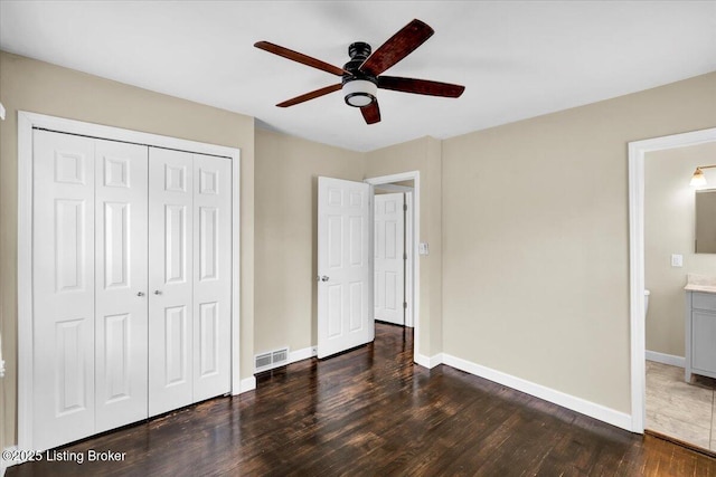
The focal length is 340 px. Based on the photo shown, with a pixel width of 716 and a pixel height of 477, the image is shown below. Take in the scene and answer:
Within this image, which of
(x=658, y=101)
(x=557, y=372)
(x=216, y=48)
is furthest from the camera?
(x=557, y=372)

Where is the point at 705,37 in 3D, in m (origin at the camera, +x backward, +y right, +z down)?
(-1.87, 1.90, -1.10)

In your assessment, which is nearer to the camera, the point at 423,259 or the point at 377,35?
the point at 377,35

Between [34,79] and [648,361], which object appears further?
[648,361]

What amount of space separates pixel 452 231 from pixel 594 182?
4.50 ft

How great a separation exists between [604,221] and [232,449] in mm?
3197

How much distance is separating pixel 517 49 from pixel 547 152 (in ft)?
4.19

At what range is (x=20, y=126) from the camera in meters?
2.11

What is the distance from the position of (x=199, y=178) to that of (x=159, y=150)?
35 cm

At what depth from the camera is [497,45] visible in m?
1.97

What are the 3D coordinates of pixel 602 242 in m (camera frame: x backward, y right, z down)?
(-2.70, 1.92, 0.04)

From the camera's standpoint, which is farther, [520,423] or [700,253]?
[700,253]

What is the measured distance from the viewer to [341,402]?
2.91 meters

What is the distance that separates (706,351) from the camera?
10.2 ft

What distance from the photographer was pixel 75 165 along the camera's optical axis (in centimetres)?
229

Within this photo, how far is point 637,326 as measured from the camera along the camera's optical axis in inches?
99.5

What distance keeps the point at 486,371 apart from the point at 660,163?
2903mm

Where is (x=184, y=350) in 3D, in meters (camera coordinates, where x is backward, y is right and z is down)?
(-2.77, -1.40, 0.90)

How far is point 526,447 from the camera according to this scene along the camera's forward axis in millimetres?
2328

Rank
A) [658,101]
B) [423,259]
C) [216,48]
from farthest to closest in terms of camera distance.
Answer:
[423,259] > [658,101] > [216,48]

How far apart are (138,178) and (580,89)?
3.33m

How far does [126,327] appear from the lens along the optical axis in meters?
2.50

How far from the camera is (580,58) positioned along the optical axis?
2.10 meters
